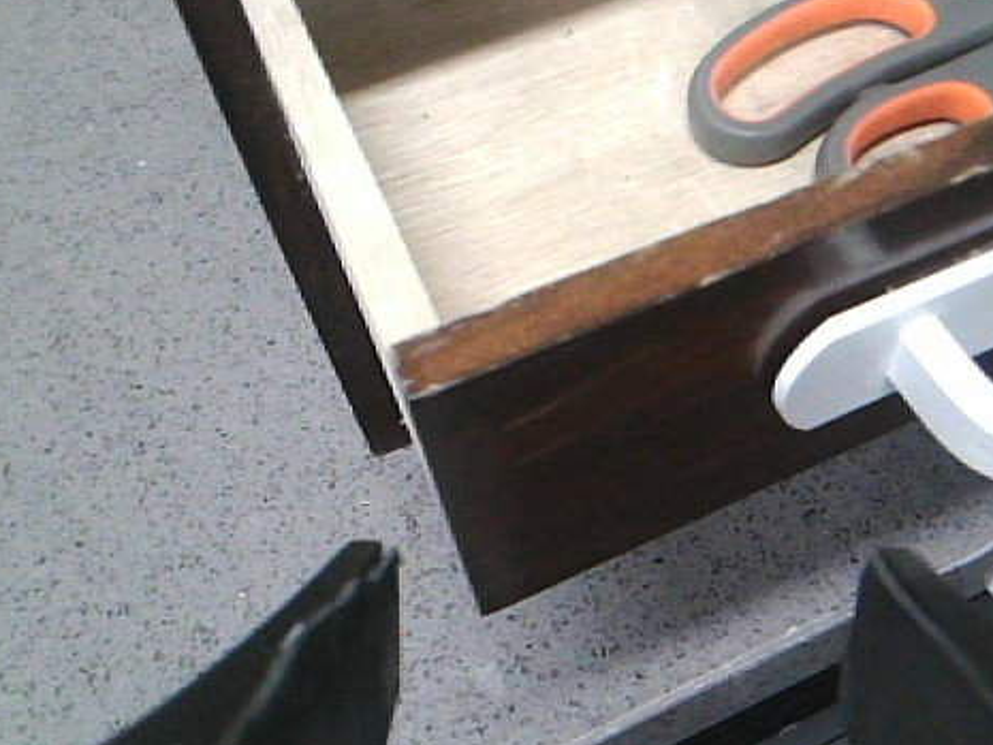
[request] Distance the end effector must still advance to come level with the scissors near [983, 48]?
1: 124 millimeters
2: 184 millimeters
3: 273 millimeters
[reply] 2: 184 millimeters
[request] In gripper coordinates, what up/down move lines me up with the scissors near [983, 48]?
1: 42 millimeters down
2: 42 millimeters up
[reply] 2: 42 millimeters up
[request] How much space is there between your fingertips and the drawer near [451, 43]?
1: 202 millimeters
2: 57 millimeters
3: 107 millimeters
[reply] 1: 202 millimeters
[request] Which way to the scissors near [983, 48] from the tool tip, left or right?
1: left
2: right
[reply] 2: right
